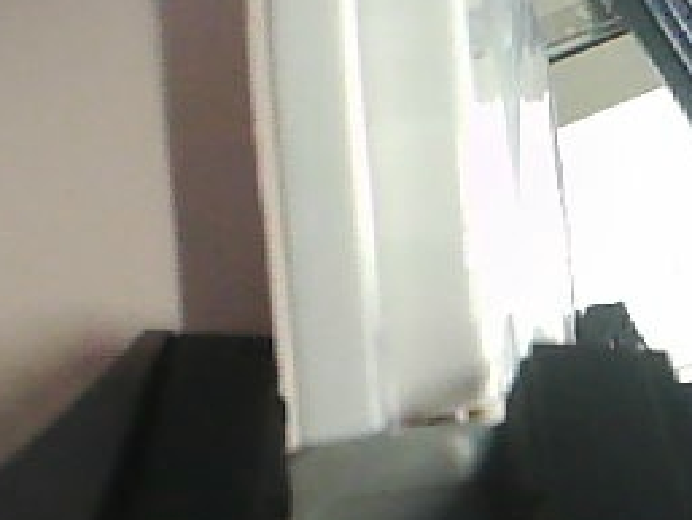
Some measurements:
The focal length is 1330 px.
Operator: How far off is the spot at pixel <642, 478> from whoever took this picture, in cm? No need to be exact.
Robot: roughly 10 cm
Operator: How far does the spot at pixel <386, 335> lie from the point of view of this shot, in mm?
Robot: roughly 107 mm
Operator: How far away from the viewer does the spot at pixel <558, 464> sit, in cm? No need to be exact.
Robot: roughly 10 cm
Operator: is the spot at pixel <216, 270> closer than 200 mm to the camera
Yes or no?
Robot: yes
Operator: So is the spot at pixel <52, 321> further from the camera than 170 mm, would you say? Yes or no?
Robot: no
